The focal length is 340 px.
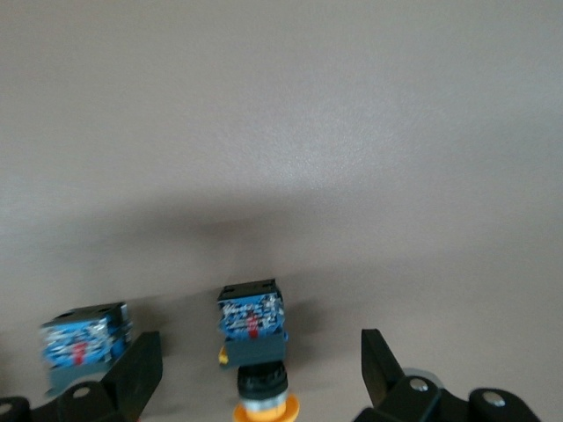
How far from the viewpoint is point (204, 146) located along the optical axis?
0.202m

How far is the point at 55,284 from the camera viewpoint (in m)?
0.205

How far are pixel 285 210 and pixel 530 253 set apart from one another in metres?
0.160

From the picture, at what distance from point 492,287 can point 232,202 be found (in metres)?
0.173

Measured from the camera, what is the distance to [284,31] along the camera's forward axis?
198 mm

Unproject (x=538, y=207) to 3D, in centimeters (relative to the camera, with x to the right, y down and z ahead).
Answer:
(16.2, -0.3, 21.4)

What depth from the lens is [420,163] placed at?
0.208 metres

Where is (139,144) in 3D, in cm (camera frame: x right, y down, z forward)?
(-8.5, -4.0, 20.0)

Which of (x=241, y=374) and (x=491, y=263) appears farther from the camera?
(x=491, y=263)

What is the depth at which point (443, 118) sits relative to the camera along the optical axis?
0.677ft

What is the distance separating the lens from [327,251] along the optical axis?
0.690ft

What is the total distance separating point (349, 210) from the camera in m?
0.209

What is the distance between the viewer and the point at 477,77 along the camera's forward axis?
8.08 inches

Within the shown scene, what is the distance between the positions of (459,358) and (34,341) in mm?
268

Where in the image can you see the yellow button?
(280, 411)

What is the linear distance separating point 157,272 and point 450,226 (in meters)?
0.184
